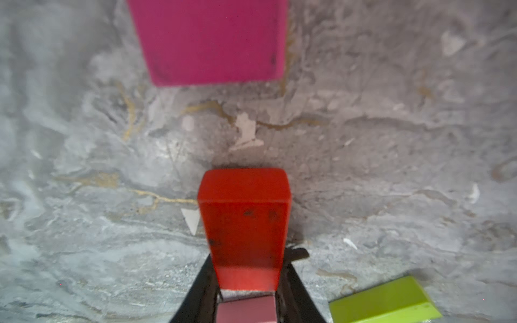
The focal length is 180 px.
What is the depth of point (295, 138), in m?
0.06
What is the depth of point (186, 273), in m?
0.11
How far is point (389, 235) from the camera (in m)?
0.09
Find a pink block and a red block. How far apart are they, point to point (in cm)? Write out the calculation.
Pink block: at (254, 310), depth ~ 12.7 cm
Red block: at (243, 197), depth ~ 5.3 cm
Difference in the image plane ~ 8.8 cm
Depth difference = 12.7 - 5.3 = 7.4 cm
Straight-line distance = sqrt(difference in the image plane**2 + depth difference**2) = sqrt(8.8**2 + 7.4**2) = 11.5 cm
